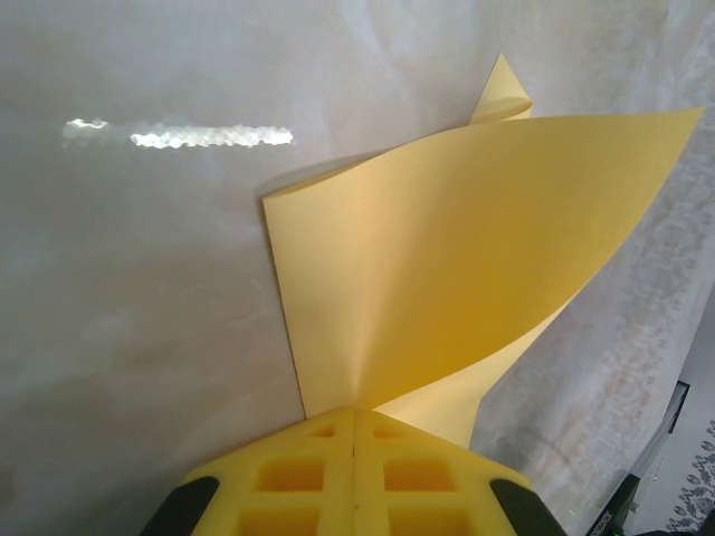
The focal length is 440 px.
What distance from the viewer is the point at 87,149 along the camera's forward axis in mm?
47

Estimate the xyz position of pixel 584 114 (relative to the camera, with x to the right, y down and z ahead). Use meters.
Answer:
(0.067, -0.045, 0.125)

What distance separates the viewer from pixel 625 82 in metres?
0.14

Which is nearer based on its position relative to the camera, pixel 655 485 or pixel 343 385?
pixel 343 385

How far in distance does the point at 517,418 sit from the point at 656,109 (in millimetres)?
130

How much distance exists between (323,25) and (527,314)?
0.239 feet

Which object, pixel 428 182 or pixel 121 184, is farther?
pixel 428 182

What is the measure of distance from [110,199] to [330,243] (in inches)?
1.32

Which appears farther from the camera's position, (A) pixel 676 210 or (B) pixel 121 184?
(A) pixel 676 210

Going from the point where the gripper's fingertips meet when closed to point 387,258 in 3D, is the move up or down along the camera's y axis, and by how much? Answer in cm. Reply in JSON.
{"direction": "up", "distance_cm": 3.7}

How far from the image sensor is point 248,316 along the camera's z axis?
0.07 metres

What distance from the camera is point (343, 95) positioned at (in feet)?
0.22

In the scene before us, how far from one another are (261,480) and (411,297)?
0.04 meters

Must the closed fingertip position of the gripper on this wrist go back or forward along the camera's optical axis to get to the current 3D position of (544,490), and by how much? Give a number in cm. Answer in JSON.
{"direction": "forward", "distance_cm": 13.7}

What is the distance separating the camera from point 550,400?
0.616 feet

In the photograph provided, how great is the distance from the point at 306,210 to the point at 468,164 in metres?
0.04

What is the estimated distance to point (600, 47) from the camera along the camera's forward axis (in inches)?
4.73

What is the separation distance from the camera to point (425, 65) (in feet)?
0.25

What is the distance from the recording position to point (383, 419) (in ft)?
0.28

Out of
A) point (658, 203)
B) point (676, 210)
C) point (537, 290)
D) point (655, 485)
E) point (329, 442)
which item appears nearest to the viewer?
point (329, 442)

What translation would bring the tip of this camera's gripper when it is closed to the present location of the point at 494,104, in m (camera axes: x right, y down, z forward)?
(0.030, -0.070, 0.000)

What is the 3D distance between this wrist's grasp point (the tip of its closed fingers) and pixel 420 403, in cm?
1.7

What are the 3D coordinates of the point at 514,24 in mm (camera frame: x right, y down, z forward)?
(34, -51, 90)

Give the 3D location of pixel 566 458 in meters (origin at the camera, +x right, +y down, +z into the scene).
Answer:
(0.121, 0.104, 0.243)

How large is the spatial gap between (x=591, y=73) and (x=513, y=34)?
1.76 inches

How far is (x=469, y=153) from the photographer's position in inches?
3.45

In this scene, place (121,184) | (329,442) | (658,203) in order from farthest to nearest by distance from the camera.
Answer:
1. (658,203)
2. (329,442)
3. (121,184)
